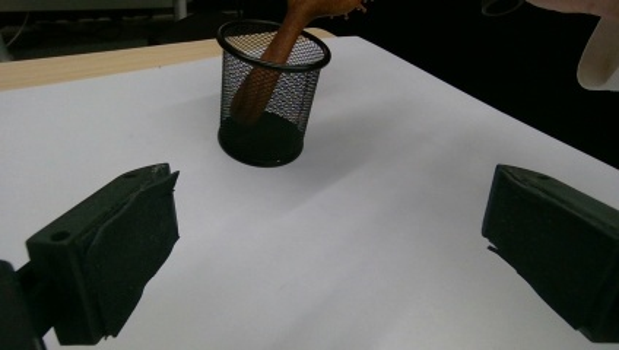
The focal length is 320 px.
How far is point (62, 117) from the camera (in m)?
0.274
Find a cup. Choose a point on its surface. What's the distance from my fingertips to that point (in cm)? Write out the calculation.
Where the fingertips would meet: pixel (336, 196), depth: about 11.4 cm
Cup: pixel (263, 142), depth: about 27.2 cm
Ahead = object depth - fingertip depth = 27.2 - 11.4 = 15.8 cm
Right of the fingertips: about -4.9 cm
Down from the fingertips: about -3.6 cm
Distance = sqrt(ahead^2 + right^2 + down^2) = sqrt(15.8^2 + (-4.9)^2 + (-3.6)^2) = 16.9 cm
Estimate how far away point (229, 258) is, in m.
0.212
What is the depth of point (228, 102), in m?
0.263
